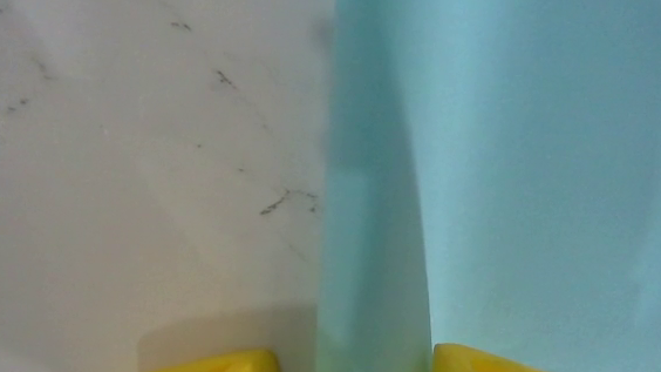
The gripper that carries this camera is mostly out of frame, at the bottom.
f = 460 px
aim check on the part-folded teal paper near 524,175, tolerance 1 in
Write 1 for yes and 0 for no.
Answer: 0
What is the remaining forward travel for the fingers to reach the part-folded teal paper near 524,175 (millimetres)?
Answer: 17
